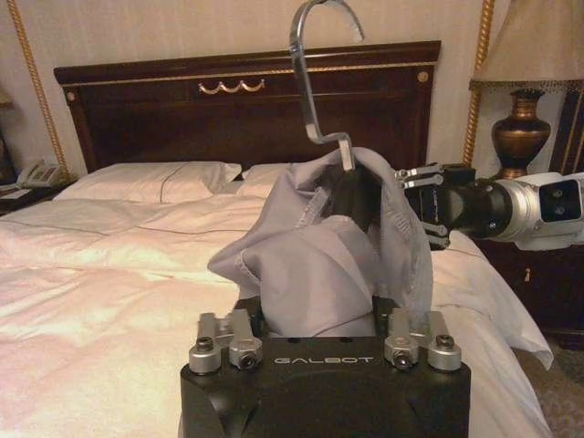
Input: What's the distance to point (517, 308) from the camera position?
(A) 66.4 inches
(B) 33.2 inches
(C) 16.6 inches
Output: B
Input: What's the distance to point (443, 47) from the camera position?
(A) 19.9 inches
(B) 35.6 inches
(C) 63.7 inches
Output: C
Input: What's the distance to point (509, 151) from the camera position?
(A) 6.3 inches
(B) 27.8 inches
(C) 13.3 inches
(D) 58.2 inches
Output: D
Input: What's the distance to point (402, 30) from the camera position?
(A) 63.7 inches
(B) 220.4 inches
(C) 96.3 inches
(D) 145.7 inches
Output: A
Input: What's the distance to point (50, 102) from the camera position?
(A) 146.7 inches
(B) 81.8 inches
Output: B
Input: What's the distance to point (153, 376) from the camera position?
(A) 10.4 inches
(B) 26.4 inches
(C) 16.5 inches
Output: B
